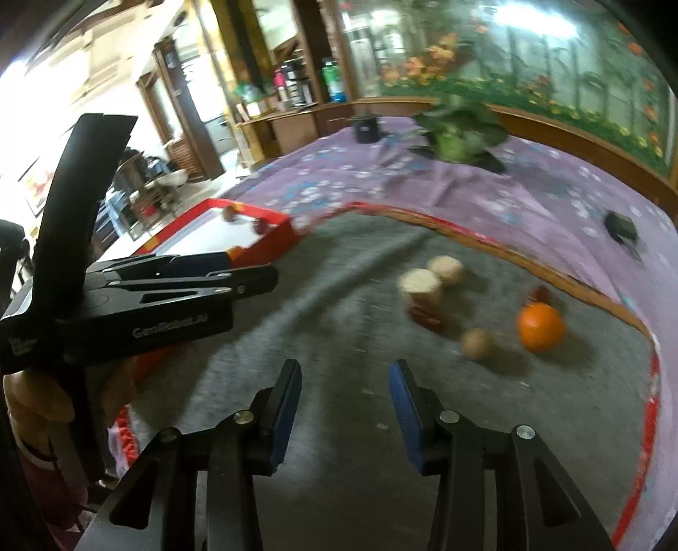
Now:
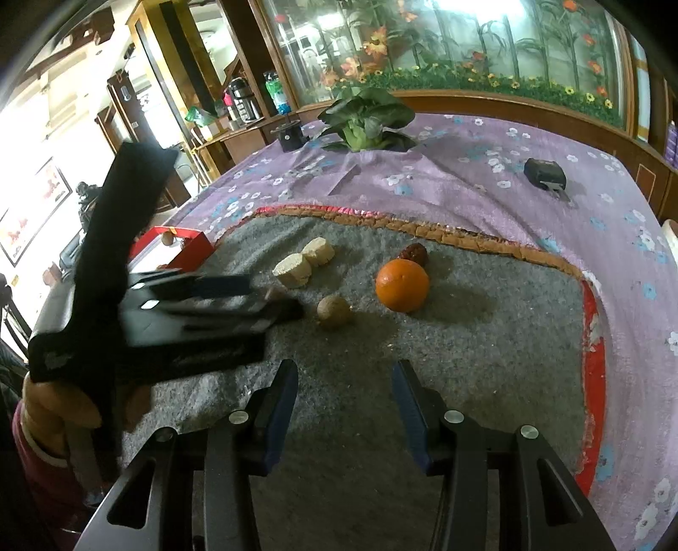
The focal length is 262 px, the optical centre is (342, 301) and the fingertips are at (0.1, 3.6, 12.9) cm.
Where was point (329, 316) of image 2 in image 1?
[478, 351]
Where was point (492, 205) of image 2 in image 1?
[587, 254]
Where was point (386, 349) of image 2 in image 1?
[519, 386]
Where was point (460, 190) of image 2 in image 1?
[563, 233]
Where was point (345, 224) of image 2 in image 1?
[466, 245]
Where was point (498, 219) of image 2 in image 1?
[594, 270]
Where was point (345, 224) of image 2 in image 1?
[465, 246]
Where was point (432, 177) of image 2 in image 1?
[535, 212]
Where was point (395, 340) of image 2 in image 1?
[527, 379]
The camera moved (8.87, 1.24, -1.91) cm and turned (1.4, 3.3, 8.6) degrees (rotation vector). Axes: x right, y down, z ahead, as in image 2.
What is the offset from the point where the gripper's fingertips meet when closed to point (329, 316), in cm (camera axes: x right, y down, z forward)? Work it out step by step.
Same point in image 1: (478, 351)
Lens distortion: too large to triangulate
Estimated depth: about 16.7 cm
Right of the camera = (x - centre x) * depth / focal length = (329 - 342) * 16.7 / 262 = -0.8 cm
Down from the camera = (y - centre y) * depth / focal length = (316 - 301) * 16.7 / 262 = 1.0 cm
From the fingertips = (right, down, depth) - fingertips = (-0.8, 1.0, 16.7) - (0.1, 3.6, 12.9) = (-0.9, -2.6, 3.8) cm
Between the fingers? no
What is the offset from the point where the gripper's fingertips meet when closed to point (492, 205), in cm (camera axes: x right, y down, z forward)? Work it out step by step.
Same point in image 1: (587, 254)
Lens distortion: too large to triangulate
Estimated depth: about 20.7 cm
Right of the camera: about 14.3 cm
Down from the camera: about -9.1 cm
From the fingertips = (right, down, depth) - fingertips = (14.3, -9.1, 20.7) - (0.1, 3.6, 12.9) = (14.2, -12.7, 7.8) cm
Between the fingers? no
